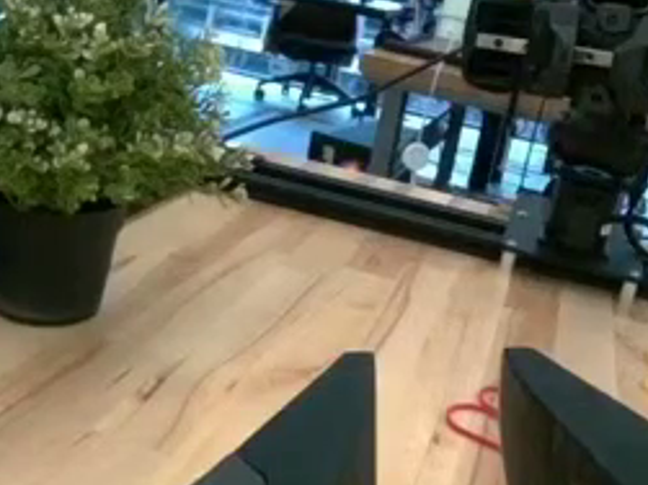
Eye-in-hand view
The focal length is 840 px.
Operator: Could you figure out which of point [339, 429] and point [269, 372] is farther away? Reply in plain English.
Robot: Point [269, 372].
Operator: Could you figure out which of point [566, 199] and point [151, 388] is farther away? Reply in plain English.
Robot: Point [566, 199].
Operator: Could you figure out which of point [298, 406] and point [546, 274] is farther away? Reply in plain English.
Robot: Point [546, 274].
